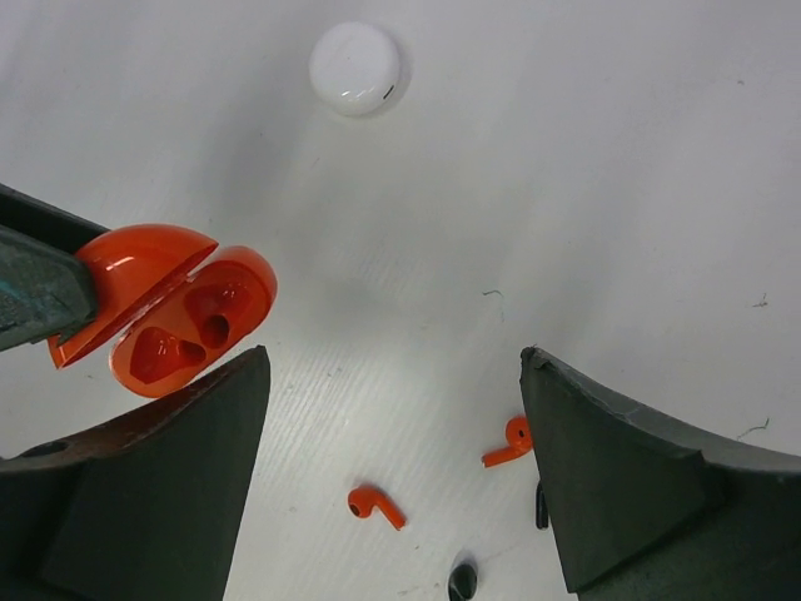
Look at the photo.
Prompt: The gripper tips — how far from the tiny red earbud near x=366, y=497? [meters] Round it. Use a full sentence.
Response: From the end effector fingertips to the tiny red earbud near x=366, y=497 it is 0.13m.

